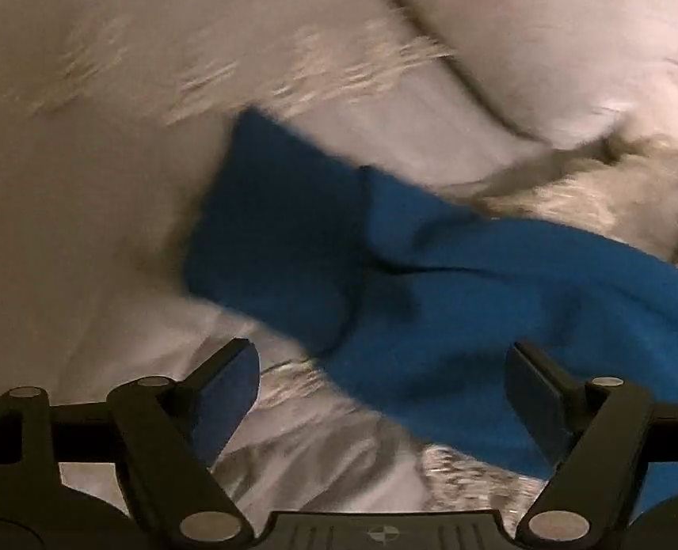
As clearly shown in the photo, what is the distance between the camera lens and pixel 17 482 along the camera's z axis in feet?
0.220

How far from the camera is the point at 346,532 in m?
0.063

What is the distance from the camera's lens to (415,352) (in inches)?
8.59

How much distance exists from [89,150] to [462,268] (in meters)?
0.153

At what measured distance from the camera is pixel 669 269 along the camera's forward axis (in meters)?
0.263

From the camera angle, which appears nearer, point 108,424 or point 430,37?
point 108,424

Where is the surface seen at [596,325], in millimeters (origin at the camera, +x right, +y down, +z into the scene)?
(117, 25, 251)

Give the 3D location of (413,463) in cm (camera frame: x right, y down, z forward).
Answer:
(2.6, 6.9, 20.6)

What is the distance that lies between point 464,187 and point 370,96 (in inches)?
2.48

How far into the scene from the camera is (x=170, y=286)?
0.191 m

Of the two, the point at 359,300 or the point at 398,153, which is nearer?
the point at 359,300

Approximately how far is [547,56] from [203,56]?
158 mm

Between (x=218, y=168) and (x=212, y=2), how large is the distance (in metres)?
0.086

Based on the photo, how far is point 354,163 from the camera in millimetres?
250

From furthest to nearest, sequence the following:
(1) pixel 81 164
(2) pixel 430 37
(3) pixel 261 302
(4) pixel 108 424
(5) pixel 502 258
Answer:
(2) pixel 430 37, (5) pixel 502 258, (3) pixel 261 302, (1) pixel 81 164, (4) pixel 108 424

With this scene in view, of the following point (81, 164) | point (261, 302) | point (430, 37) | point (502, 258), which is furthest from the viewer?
point (430, 37)

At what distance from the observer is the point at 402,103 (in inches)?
10.98

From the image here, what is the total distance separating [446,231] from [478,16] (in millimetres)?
109

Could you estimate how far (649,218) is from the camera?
30.1 centimetres

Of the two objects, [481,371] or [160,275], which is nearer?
[160,275]

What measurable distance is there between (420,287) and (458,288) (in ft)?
0.058

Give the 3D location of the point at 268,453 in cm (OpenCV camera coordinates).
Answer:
(-2.5, 6.1, 19.4)

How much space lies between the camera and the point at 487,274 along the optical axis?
24.3 cm
